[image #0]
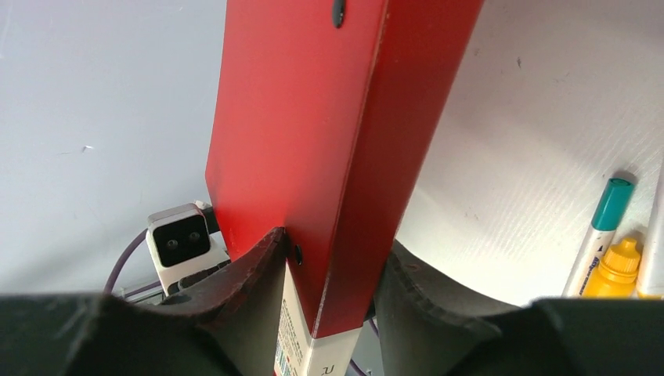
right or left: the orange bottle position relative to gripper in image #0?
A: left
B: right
B
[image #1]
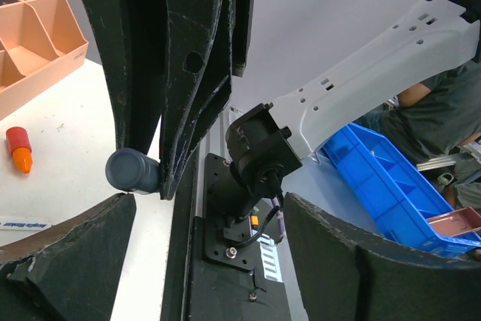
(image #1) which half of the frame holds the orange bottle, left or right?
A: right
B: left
B
